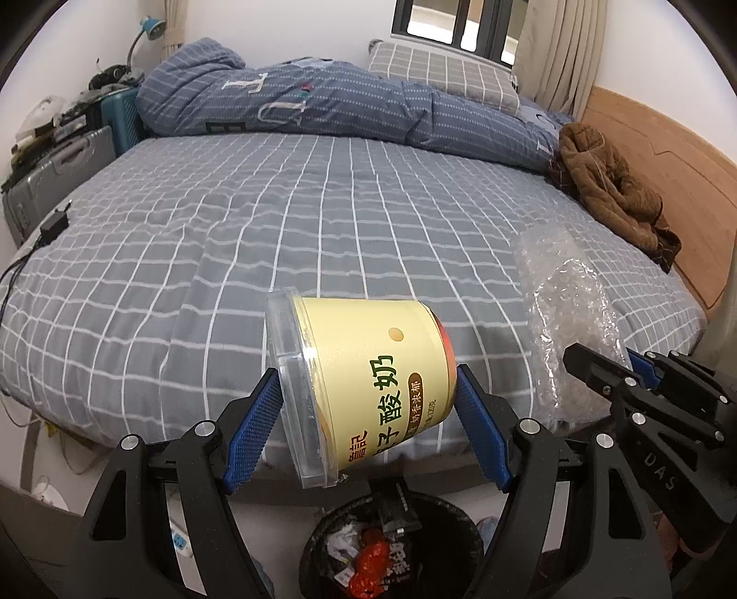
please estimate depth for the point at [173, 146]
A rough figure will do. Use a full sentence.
Judging by eye, the point at [173, 146] is 65 centimeters from the camera.

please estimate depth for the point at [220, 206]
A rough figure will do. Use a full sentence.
Judging by eye, the point at [220, 206] is 38 centimeters from the camera.

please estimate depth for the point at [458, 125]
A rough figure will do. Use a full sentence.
Judging by eye, the point at [458, 125] is 76 centimeters from the camera.

